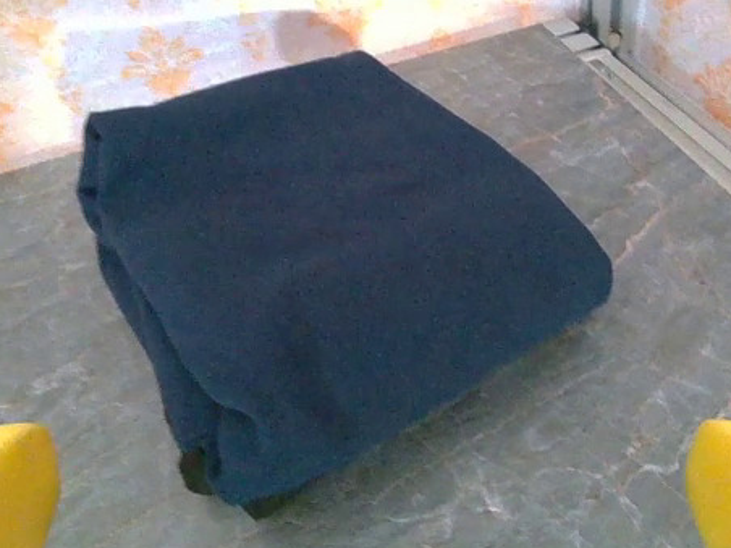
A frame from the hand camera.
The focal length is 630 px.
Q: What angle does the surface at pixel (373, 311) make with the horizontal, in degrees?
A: 19
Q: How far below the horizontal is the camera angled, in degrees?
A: 45
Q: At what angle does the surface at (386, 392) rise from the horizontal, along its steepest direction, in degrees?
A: 42
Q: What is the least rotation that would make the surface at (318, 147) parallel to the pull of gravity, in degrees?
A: 80
